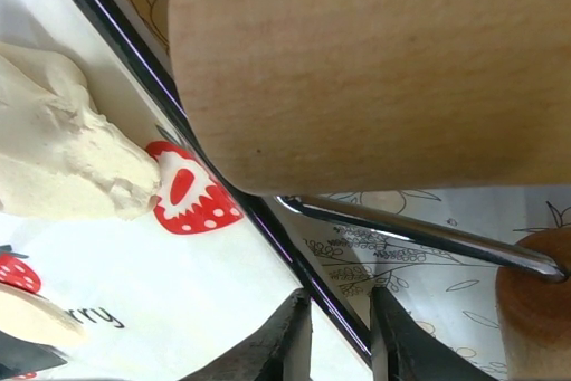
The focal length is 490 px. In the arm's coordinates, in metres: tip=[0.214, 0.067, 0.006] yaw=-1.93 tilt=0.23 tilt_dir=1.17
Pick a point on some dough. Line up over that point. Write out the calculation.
Dough: at (17, 312)
Where the gripper would land: (340, 296)
Gap right in the image ≈ -0.159 m
Gap up in the image ≈ -0.068 m
Image right, in the arm's axes = (cos(yaw), sin(yaw)) = (cos(-1.93), sin(-1.93)) = (-0.352, -0.936)
Image up, in the arm's axes = (-sin(yaw), cos(yaw)) = (0.936, -0.352)
Move = gap right × image right + gap up × image up = -0.159 × (-0.352, -0.936) + (-0.068) × (0.936, -0.352) = (-0.008, 0.173) m
Goal = tip + move = (0.214, 0.067) + (-0.008, 0.173) = (0.206, 0.240) m
Distance to move = √((-0.008)² + 0.173²) = 0.173 m
Already lined up (within 0.02 m)? 0.173 ≥ 0.02, so no
